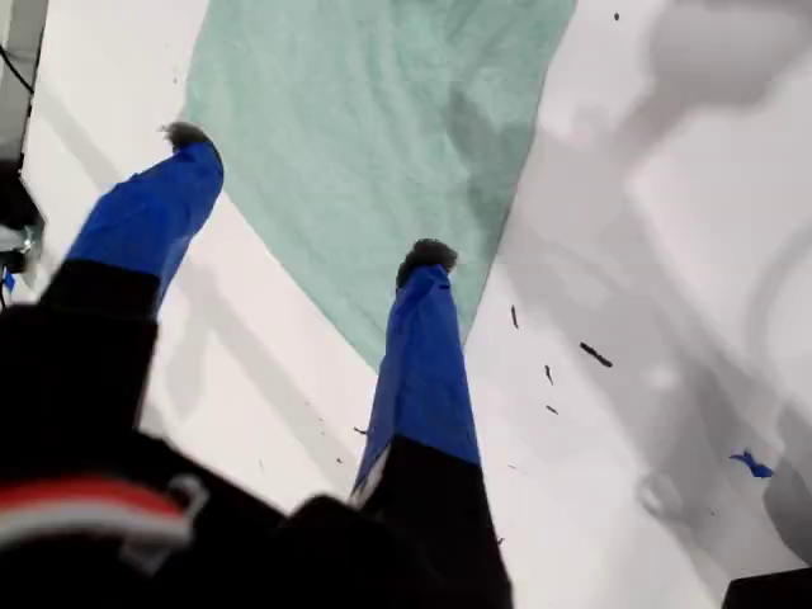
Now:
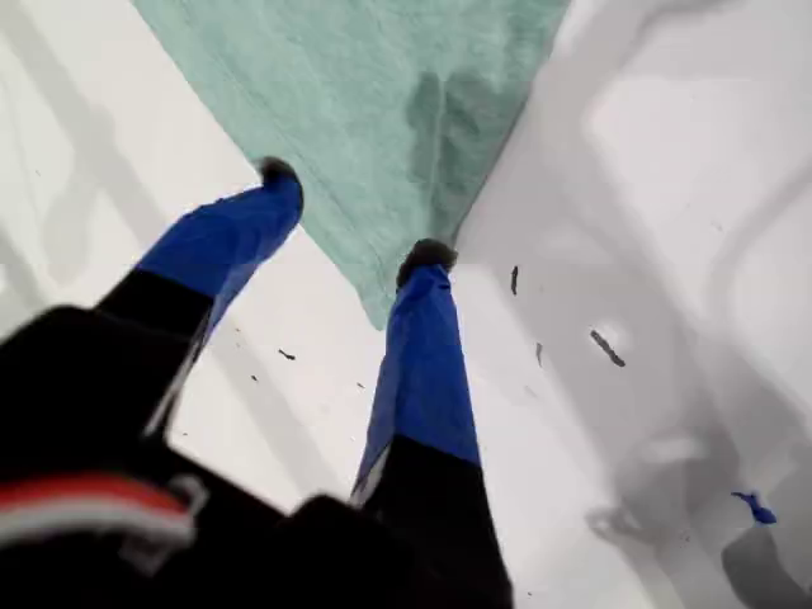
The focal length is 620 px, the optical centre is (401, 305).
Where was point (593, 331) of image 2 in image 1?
[582, 343]
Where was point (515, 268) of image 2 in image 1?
[513, 304]
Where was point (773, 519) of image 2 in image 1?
[769, 472]
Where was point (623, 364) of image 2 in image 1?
[611, 365]
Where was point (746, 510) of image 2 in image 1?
[745, 471]
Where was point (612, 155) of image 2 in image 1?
[562, 204]
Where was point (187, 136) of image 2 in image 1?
[270, 272]
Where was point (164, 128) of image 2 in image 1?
[254, 271]
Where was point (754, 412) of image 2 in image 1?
[722, 377]
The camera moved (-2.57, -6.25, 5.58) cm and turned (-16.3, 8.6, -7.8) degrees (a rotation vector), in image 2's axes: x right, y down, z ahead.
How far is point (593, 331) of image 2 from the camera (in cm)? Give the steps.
In image 1: (582, 343)
Lens distortion: small
Without the rotation = (582, 343) rotated by (16.3, -8.6, 7.8) degrees = (492, 184)
Disparity in y = 184 - 331 = -147 px
Pixels from centre = 184 - 305 = -121 px
Depth = (focal length * move down - pixels from centre * move ahead) / disparity = (620 * (-6.25) - (-121) * 5.58) / (-147) = (-3875 - (-675.18)) / (-147) = -3199.82 / (-147) = 21.8 cm
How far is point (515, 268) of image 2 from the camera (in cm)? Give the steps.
In image 1: (513, 304)
Lens distortion: small
Without the rotation = (513, 304) rotated by (16.3, -8.6, 7.8) degrees = (432, 134)
Disparity in y = 134 - 268 = -134 px
Pixels from centre = 134 - 305 = -171 px
Depth = (focal length * move down - pixels from centre * move ahead) / disparity = (620 * (-6.25) - (-171) * 5.58) / (-134) = (-3875 - (-954.18)) / (-134) = -2920.82 / (-134) = 21.8 cm
